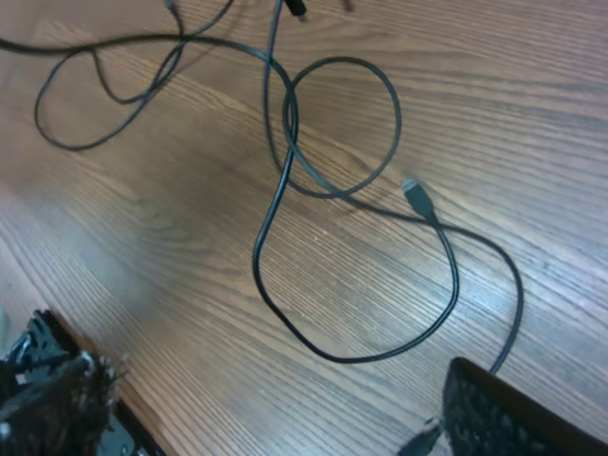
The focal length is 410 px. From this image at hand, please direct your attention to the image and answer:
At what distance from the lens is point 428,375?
0.336 meters

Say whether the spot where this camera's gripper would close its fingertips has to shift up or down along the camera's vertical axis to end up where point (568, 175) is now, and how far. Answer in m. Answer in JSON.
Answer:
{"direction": "up", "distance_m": 0.075}

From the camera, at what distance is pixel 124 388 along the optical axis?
0.466m

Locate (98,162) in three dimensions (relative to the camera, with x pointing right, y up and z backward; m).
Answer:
(-0.291, 0.093, -0.565)

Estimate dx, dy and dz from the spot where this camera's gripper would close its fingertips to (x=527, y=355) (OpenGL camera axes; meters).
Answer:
(0.170, -0.060, -0.216)

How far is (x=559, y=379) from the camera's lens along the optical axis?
300 millimetres

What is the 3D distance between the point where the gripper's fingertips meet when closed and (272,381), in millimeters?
317

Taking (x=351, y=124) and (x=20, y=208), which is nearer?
(x=351, y=124)

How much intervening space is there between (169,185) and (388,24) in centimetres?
30.5

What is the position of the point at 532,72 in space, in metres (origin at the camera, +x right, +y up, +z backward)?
(0.190, 0.129, -0.349)

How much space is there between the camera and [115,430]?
1.407 ft

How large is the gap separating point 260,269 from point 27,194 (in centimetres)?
45.6

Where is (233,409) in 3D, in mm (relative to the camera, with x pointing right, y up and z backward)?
(-70, -179, -402)

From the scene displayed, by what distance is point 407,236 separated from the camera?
36.5cm

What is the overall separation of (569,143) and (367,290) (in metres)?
0.197

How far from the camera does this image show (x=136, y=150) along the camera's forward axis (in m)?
0.536

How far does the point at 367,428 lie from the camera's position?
347 mm

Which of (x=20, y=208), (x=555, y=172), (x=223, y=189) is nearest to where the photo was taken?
(x=555, y=172)

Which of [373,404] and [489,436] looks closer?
[489,436]

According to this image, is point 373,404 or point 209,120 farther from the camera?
point 209,120

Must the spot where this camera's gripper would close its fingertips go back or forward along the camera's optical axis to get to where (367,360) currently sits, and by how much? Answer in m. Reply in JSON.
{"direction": "forward", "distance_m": 0.263}

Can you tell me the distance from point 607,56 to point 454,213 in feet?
0.542

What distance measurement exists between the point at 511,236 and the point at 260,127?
0.897 feet

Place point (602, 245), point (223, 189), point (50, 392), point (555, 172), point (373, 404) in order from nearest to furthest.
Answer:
point (50, 392), point (602, 245), point (555, 172), point (373, 404), point (223, 189)

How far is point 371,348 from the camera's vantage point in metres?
0.359

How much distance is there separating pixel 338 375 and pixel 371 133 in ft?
0.742

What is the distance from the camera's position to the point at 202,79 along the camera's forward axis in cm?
51.0
